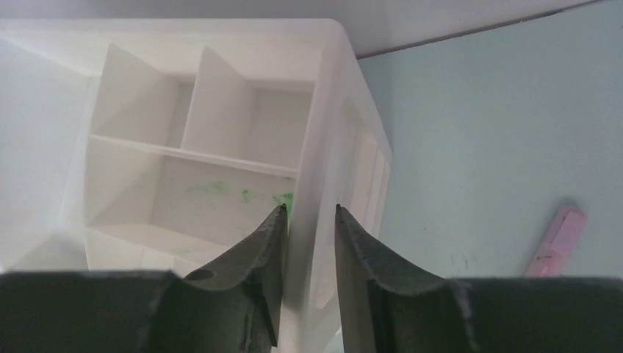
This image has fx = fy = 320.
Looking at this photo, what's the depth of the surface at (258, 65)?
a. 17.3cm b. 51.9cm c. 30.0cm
a. 17.3cm
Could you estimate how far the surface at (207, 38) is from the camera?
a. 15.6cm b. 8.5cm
a. 15.6cm
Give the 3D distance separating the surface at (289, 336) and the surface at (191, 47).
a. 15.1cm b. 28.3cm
a. 15.1cm
